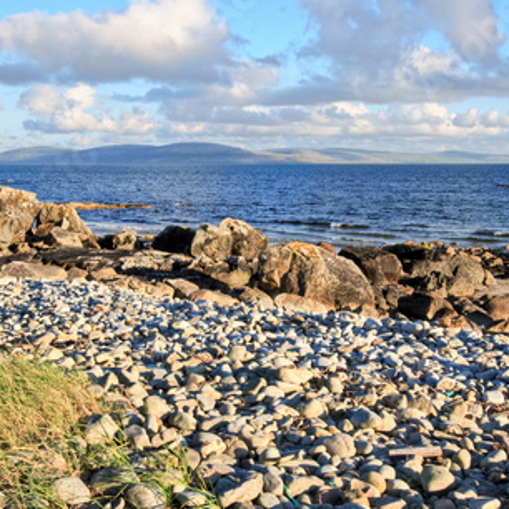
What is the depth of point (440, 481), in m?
3.900
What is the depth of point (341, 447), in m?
4.367
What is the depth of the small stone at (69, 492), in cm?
355.7
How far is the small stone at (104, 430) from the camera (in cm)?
425.8
